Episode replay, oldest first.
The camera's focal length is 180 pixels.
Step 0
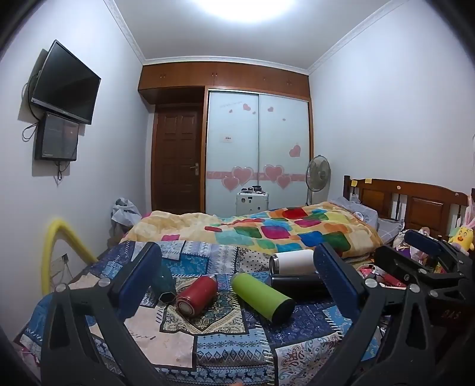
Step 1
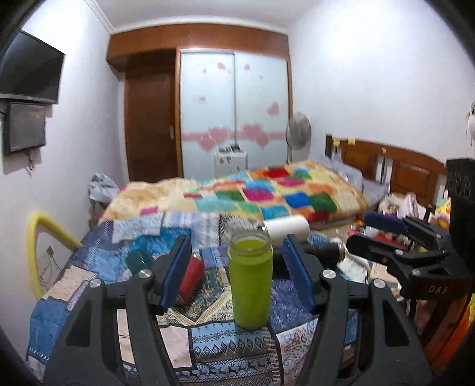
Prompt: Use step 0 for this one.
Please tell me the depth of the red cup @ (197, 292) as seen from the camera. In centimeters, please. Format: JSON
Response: {"result_cm": 34.5}

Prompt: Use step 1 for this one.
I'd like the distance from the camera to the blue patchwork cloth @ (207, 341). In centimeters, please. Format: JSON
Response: {"result_cm": 22.1}

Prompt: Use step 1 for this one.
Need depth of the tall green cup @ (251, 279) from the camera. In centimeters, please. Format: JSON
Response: {"result_cm": 21.1}

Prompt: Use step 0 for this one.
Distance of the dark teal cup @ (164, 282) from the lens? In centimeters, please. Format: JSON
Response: {"result_cm": 37.3}

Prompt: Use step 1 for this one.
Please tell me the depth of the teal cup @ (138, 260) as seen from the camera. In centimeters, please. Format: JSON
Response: {"result_cm": 34.2}

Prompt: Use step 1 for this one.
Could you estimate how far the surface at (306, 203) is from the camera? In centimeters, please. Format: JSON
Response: {"result_cm": 92.7}

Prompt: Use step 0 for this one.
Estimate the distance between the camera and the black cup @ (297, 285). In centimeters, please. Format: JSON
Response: {"result_cm": 37.5}

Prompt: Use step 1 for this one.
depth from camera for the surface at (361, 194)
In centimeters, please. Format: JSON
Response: {"result_cm": 101.9}

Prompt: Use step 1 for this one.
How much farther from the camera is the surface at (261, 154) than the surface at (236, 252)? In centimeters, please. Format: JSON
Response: {"result_cm": 217.0}

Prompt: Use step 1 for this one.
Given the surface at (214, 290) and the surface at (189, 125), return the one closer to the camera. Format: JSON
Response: {"result": "surface at (214, 290)"}

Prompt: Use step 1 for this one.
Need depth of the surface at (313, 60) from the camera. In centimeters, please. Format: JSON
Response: {"result_cm": 159.5}

